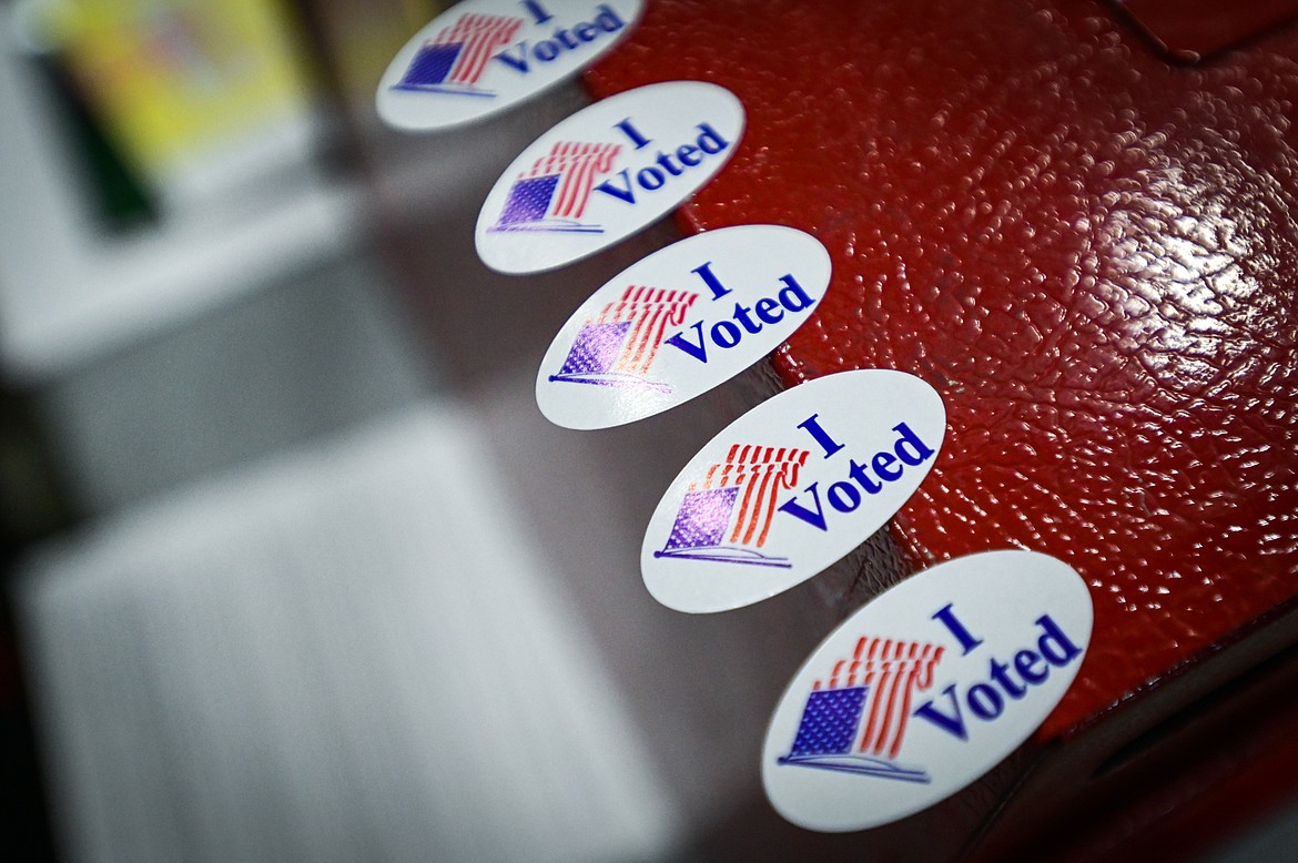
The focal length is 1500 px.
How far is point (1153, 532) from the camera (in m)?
0.19
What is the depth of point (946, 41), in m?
0.23
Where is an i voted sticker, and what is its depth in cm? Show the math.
Location: (925, 689)
Opposite edges: (772, 803), (1078, 578)
Apparent size = √((1078 − 772)² + (803 − 578)²) = 380 px
Actual size ≈ 4.8 cm
Distance from the camera = focal length × actual size ÷ apparent size = 1500 × 4.8 ÷ 380 = 18.9 cm
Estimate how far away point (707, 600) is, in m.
0.20
